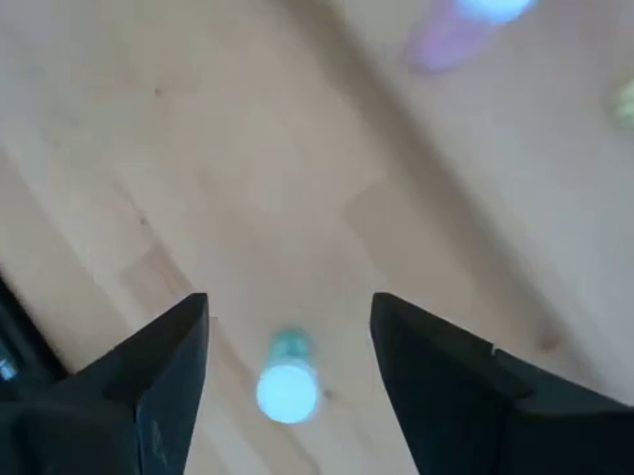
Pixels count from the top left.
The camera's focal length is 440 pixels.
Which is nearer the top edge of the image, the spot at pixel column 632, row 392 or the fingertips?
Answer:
The fingertips.
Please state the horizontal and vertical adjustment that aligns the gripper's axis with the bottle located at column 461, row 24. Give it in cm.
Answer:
6.9 cm right, then 7.5 cm up.
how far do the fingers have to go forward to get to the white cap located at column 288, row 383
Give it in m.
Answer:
0.058 m.
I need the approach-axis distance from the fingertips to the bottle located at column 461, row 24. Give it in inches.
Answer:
3.7 in.
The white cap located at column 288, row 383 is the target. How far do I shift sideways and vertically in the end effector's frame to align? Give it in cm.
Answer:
0.1 cm right, then 6.9 cm down.
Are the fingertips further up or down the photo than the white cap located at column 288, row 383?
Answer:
Up.
